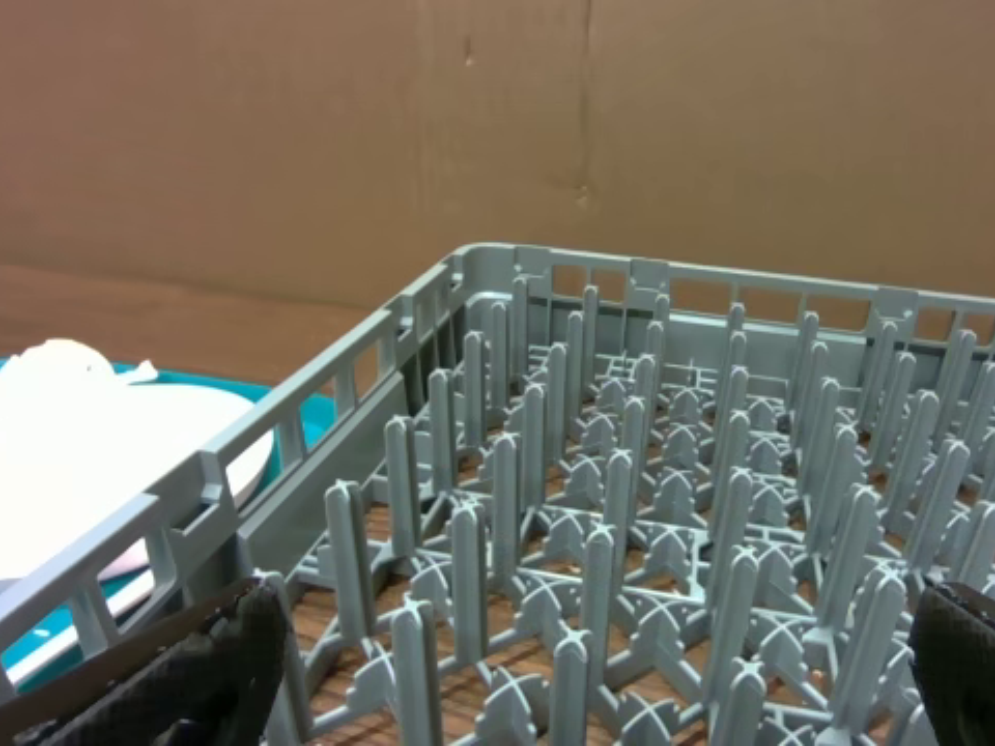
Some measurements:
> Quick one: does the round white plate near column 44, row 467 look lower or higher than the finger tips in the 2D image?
Higher
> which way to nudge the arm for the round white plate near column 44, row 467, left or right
Left
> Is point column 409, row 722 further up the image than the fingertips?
No
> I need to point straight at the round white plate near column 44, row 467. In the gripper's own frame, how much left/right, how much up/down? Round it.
Left by 32 centimeters, down by 14 centimeters
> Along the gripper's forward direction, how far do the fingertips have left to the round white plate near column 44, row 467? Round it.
25 centimeters
